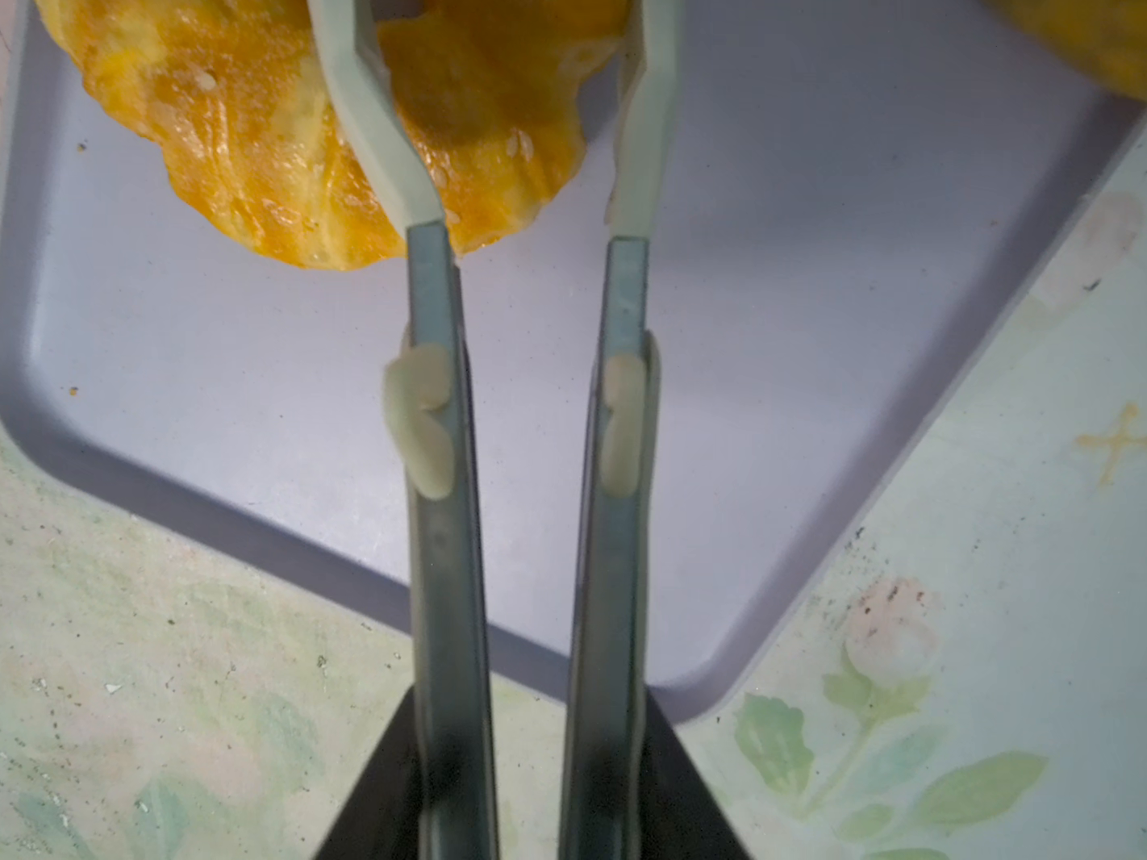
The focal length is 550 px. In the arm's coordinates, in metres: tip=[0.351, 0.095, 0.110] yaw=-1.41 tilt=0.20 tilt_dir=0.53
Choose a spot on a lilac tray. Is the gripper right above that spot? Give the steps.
Lilac tray: pixel (235, 361)
Going straight down, the gripper lands at: (533, 476)
Gap right in the picture ≈ -0.097 m
Gap up in the picture ≈ 0.036 m
Picture right, in the arm's axes = (cos(yaw), sin(yaw)) = (cos(-1.41), sin(-1.41)) = (0.160, -0.987)
Picture up, in the arm's axes = (-sin(yaw), cos(yaw)) = (0.987, 0.160)
Move = gap right × picture right + gap up × picture up = -0.097 × (0.160, -0.987) + 0.036 × (0.987, 0.160) = (0.020, 0.101) m
Goal = tip + move = (0.351, 0.095) + (0.020, 0.101) = (0.371, 0.196) m
Length of the move = √(0.020² + 0.101²) = 0.103 m
Lined up (within 0.02 m)? 0.103 ≥ 0.02, so no
